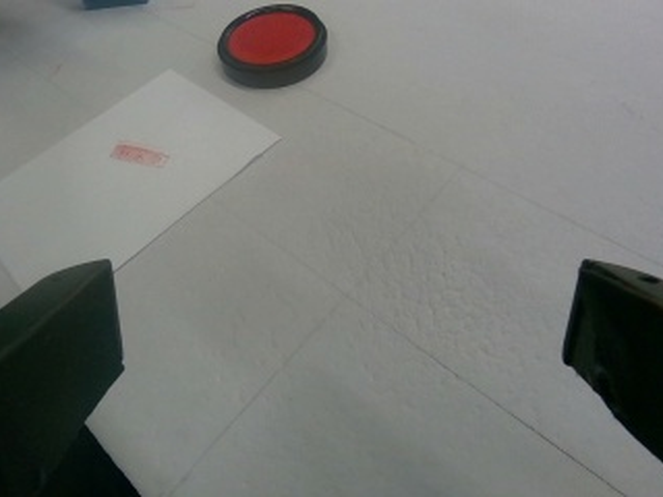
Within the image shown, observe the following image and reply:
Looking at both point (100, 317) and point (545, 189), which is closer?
point (100, 317)

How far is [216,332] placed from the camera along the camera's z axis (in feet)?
0.619

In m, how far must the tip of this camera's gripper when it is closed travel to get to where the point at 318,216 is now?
0.108

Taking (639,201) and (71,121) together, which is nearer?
(639,201)

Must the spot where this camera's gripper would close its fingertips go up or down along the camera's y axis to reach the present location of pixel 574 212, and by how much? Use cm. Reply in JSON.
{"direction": "up", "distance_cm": 2.3}

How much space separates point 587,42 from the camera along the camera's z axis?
0.277m

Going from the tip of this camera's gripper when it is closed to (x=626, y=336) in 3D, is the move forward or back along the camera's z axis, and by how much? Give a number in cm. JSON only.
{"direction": "back", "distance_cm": 3.2}

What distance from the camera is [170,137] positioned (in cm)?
25.2

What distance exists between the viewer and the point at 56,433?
0.067 metres

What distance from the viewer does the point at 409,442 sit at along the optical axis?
163 mm

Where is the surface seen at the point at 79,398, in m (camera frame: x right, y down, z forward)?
(-0.043, 0.026, 0.074)

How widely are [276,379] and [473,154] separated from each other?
14.9 cm

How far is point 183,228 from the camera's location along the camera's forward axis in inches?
8.57

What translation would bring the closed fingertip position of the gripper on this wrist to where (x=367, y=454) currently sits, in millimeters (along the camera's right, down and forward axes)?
(12, 67, 49)

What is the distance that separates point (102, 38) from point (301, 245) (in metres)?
0.236

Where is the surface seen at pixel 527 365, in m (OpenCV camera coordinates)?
(0.074, 0.044, 0.176)

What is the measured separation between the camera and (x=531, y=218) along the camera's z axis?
0.695ft

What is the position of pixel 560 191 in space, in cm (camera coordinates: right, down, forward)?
(10.7, -2.7, 21.9)

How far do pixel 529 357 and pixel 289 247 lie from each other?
109 millimetres

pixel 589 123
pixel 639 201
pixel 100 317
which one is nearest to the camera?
pixel 100 317

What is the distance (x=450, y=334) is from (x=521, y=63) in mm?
178

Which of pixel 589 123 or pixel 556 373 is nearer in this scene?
pixel 556 373

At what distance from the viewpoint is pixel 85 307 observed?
0.252ft

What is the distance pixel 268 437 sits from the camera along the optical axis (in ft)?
0.542

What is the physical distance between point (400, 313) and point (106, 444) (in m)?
0.127

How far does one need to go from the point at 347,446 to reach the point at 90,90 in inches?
10.47

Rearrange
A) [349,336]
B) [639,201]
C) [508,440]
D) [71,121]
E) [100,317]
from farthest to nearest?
[71,121]
[639,201]
[349,336]
[508,440]
[100,317]
